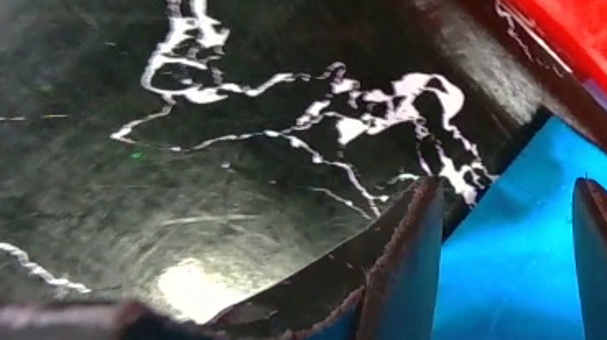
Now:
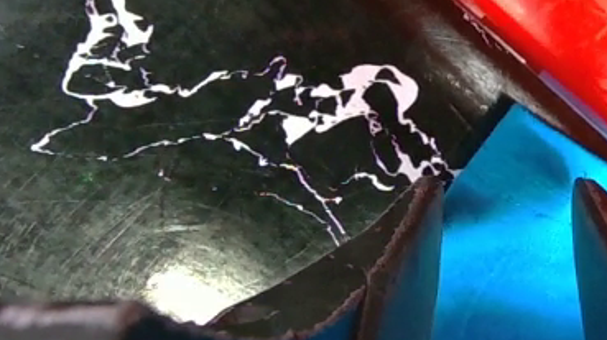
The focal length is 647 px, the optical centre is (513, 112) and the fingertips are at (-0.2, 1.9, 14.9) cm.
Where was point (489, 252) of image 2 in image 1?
[520, 255]
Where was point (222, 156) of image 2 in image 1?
[282, 152]
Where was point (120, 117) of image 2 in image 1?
[194, 112]
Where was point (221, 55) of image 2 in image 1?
[287, 58]
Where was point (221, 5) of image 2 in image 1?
[290, 13]
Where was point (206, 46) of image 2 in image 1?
[274, 50]
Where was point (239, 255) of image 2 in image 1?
[291, 245]
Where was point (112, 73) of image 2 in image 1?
[190, 71]
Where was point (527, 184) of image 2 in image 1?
[561, 191]
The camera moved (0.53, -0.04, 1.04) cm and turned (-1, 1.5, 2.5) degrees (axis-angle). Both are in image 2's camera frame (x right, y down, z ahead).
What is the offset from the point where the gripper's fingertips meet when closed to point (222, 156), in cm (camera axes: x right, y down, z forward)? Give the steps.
In image 1: (282, 152)
Lens distortion: small
Without the rotation = (282, 152) rotated by (1, -1.5, -2.5) degrees = (265, 152)
Parallax in x = 265 - 222 = 43 px
Pixels from centre = 265 - 513 = -248 px
Depth = (focal length · move right - pixels from centre · move ahead) / parallax = (647 · 0.53 - (-248) · 1.04) / 43 = (342.91 - (-257.92)) / 43 = 600.83 / 43 = 14.0 cm
Right of the camera = (x - centre x) · depth / focal length = (222 - 513) · 14.0 / 647 = -6.3 cm
Down from the camera = (y - centre y) · depth / focal length = (156 - 112) · 14.0 / 647 = 1.0 cm
Offset = (right, down, depth) - fingertips = (-6.3, 1.0, 14.0) - (-0.2, 1.9, 14.9) = (-6.1, -0.9, -0.9) cm
Between the fingers? no
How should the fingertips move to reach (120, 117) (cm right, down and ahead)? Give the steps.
In image 1: (194, 112)
Lens distortion: small
Without the rotation = (194, 112) rotated by (1, -1.5, -2.5) degrees = (173, 115)
Parallax in x = 173 - 120 = 53 px
Pixels from centre = 173 - 513 = -340 px
Depth = (focal length · move right - pixels from centre · move ahead) / parallax = (647 · 0.53 - (-340) · 1.04) / 53 = (342.91 - (-353.6)) / 53 = 696.51 / 53 = 13.1 cm
Right of the camera = (x - centre x) · depth / focal length = (120 - 513) · 13.1 / 647 = -8.0 cm
Down from the camera = (y - centre y) · depth / focal length = (117 - 112) · 13.1 / 647 = 0.1 cm
Offset = (right, down, depth) - fingertips = (-8.0, 0.1, 13.1) - (-0.2, 1.9, 14.9) = (-7.8, -1.8, -1.8) cm
Between the fingers? no
